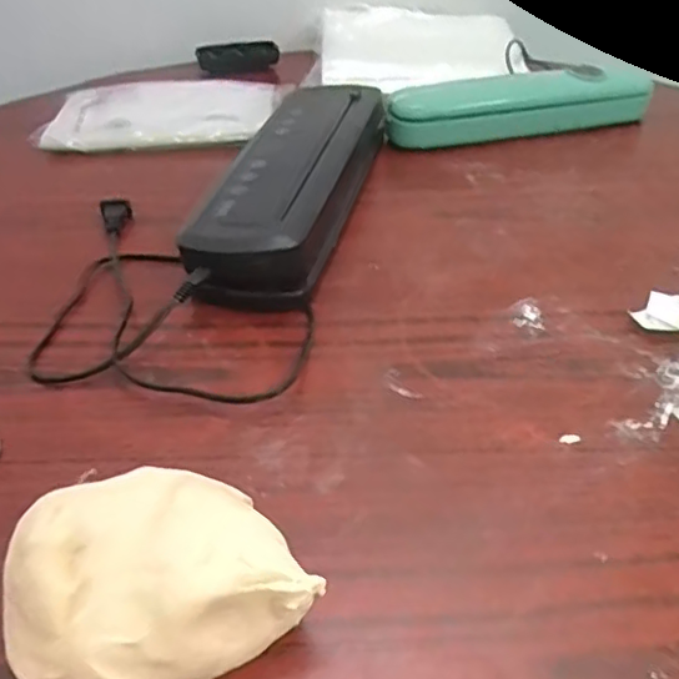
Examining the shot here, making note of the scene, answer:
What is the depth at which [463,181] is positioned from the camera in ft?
2.328

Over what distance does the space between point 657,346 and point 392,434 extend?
21.9 cm

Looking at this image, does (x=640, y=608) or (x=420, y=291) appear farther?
(x=420, y=291)

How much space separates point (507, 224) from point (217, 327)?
281 millimetres

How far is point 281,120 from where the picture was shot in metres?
0.713

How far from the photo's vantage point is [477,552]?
39.8 cm

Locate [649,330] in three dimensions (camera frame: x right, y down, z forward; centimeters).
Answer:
(23.6, -0.7, 53.6)

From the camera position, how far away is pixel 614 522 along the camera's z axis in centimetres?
41.3

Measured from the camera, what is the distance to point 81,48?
40.25 inches

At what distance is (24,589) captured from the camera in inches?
12.90

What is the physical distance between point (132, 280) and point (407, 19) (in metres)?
0.537

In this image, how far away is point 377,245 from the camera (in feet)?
2.056

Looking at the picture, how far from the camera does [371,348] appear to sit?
1.723 ft

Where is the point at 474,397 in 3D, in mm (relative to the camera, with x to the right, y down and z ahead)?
(94, 40, 487)

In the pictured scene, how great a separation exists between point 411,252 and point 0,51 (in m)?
0.621

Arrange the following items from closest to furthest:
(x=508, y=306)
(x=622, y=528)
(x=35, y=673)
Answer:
1. (x=35, y=673)
2. (x=622, y=528)
3. (x=508, y=306)

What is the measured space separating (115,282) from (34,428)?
15.6 centimetres

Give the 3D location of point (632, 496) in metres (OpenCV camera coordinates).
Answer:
(0.177, 0.095, 0.427)

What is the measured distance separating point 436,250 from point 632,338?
179 millimetres

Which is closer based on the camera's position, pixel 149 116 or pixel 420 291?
pixel 420 291

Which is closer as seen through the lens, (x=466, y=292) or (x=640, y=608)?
(x=640, y=608)

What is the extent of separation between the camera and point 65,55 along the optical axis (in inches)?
39.37

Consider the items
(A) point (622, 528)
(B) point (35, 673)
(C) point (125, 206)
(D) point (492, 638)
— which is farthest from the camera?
(C) point (125, 206)
